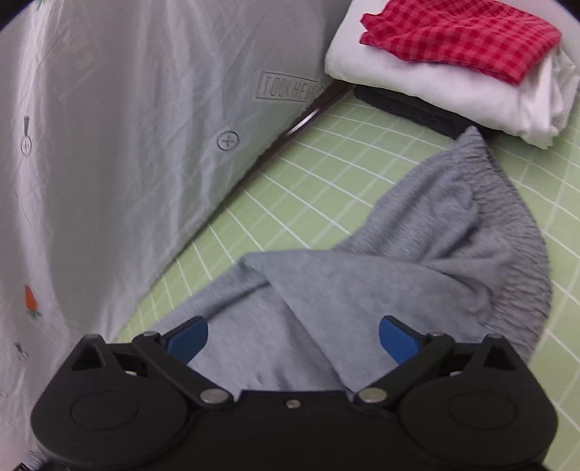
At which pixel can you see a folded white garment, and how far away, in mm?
(435, 86), 206 mm

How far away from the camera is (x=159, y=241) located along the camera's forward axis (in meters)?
0.375

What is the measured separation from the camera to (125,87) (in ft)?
0.788

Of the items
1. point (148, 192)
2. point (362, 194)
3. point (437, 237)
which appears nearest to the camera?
point (437, 237)

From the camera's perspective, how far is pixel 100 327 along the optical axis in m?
0.389

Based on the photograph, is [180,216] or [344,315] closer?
[344,315]

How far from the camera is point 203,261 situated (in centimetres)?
37.0

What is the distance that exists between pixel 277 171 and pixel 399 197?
0.219 meters

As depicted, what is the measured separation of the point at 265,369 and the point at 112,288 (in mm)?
322

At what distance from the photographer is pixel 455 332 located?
0.158m

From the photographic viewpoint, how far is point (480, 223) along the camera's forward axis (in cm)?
18.0

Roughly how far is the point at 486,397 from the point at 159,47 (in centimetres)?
40.2

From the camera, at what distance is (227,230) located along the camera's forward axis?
37.6 cm

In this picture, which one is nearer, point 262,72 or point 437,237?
point 437,237

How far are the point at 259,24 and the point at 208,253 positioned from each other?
326 mm

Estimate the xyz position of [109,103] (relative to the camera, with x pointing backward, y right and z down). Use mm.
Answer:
(-239, -233, -184)

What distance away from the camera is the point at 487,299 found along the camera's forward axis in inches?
6.06

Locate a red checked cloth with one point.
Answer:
[460,36]

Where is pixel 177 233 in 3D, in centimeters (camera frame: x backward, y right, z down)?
(-37.9, -17.9, -2.8)
